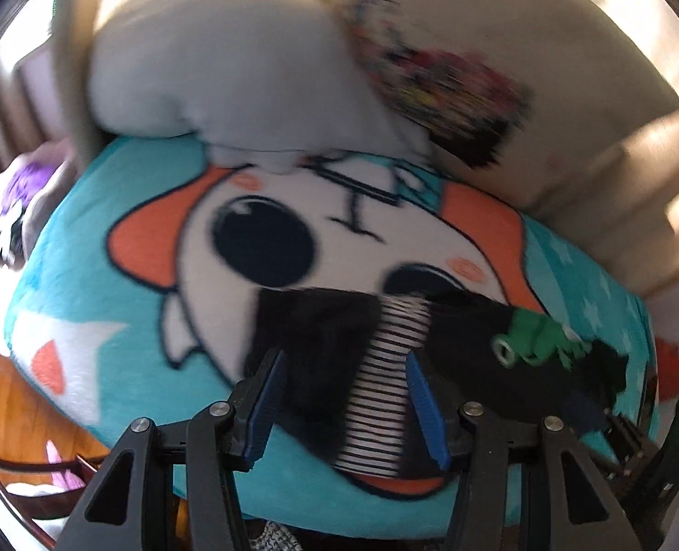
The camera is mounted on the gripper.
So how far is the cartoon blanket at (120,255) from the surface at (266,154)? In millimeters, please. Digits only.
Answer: 182
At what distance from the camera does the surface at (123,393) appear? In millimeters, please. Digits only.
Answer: 162
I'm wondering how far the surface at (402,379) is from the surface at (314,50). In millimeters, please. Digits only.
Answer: 286
